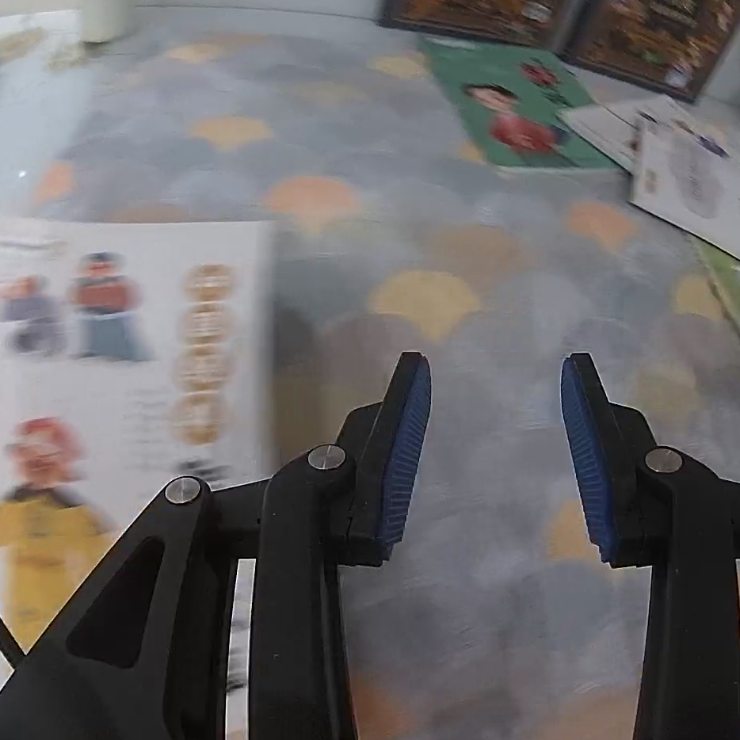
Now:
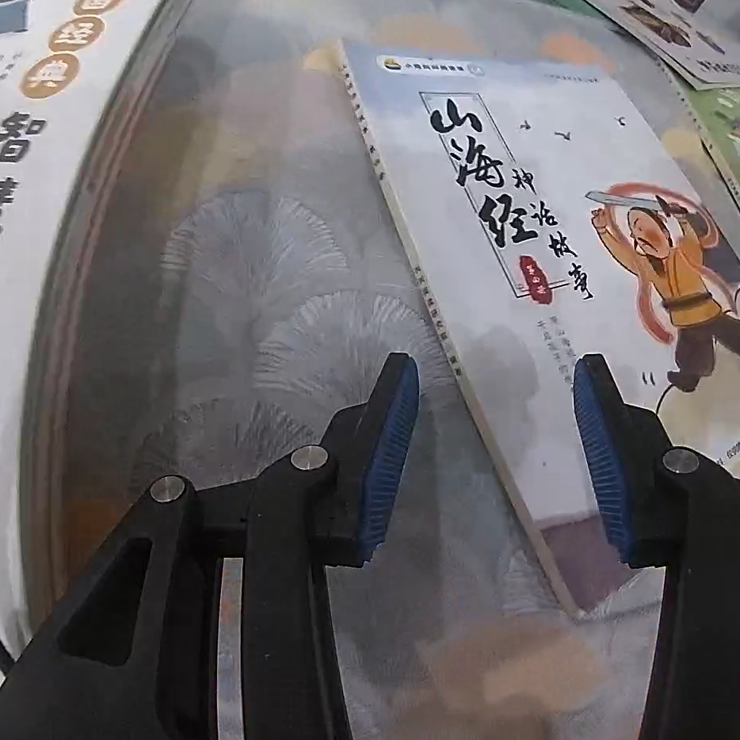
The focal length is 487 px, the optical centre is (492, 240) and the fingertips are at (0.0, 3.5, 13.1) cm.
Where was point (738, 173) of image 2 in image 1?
out of view
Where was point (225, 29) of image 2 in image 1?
[298, 280]
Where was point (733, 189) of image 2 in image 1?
[737, 326]
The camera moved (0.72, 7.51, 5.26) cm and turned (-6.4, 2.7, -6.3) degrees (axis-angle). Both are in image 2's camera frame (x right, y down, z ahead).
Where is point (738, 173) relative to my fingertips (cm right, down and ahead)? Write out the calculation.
Same point in image 1: out of view, so can't triangulate
Depth by eye: about 28.1 cm
Right of the camera: about 15.7 cm
Down from the camera: about -4.3 cm
Offset = (right, down, depth) - fingertips = (15.7, -4.3, 28.1) - (0.0, 3.5, 13.1) = (15.7, -7.8, 15.0) cm
Is that point where the fingertips would close? no
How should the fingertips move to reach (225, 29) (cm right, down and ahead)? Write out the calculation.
Same point in image 1: (298, 280)
Lens distortion: too large to triangulate
Depth by eye: about 17.7 cm
Right of the camera: about -11.8 cm
Down from the camera: about -9.3 cm
Offset = (right, down, depth) - fingertips = (-11.8, -9.3, 17.7) - (0.0, 3.5, 13.1) = (-11.8, -12.8, 4.6) cm
Is that point where the fingertips would close? no
